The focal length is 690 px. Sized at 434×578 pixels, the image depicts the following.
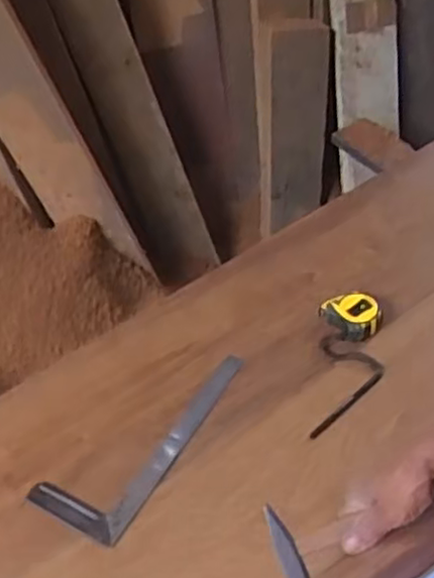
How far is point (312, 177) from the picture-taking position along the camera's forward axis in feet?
4.723

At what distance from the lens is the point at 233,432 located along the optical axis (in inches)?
34.27

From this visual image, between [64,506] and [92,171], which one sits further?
[92,171]

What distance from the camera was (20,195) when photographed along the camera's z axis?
4.021 ft

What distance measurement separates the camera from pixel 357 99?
53.68 inches

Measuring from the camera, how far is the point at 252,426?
2.865 feet

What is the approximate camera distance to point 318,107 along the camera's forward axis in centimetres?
137.2

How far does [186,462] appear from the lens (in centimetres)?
85.0

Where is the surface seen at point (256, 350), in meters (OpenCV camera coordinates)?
(0.055, 0.085, 0.957)

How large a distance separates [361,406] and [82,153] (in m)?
0.674

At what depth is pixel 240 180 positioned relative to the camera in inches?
58.64

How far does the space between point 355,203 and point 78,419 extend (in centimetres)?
54.4

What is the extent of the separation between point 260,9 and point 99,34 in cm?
31.6

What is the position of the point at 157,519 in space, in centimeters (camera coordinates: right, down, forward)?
(-6.8, 26.6, 79.9)

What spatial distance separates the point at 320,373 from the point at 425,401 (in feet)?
0.456

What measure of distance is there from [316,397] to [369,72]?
747mm

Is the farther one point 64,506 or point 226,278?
point 226,278

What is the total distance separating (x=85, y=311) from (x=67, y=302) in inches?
1.41

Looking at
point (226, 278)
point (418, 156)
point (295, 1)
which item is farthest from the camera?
point (295, 1)

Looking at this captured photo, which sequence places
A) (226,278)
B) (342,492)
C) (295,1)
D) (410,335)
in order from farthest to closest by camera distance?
(295,1)
(226,278)
(410,335)
(342,492)

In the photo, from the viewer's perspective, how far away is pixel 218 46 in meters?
1.357

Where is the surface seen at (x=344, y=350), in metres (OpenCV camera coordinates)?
(0.173, 0.083, 0.930)

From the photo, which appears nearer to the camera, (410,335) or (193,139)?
(410,335)
